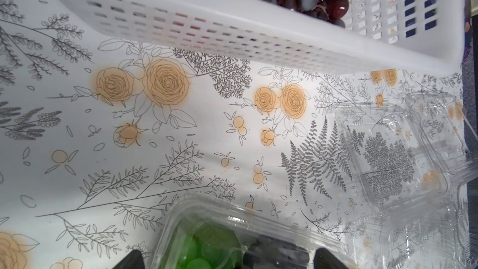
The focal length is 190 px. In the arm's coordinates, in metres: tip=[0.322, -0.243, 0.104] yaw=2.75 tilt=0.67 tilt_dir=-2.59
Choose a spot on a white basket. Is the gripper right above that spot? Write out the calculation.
White basket: pixel (118, 7)
Where the gripper would land: (188, 215)
Offset right in the image: about -0.053 m
Offset up in the image: about 0.120 m
Image right, in the arm's axes = (cos(yaw), sin(yaw)) = (cos(2.75), sin(2.75)) = (-0.924, 0.382)
Image up, in the arm's axes = (-sin(yaw), cos(yaw)) = (-0.382, -0.924)
Move = offset right * image right + offset up * image up = -0.053 * (-0.924, 0.382) + 0.120 * (-0.382, -0.924) = (0.003, -0.131) m
Target = tip + move = (0.322, -0.243) + (0.003, -0.131) = (0.325, -0.374) m
Length of the move = sqrt(0.003^2 + (-0.131)^2) = 0.131 m
Lined up (within 0.02 m)? 0.131 >= 0.02, so no
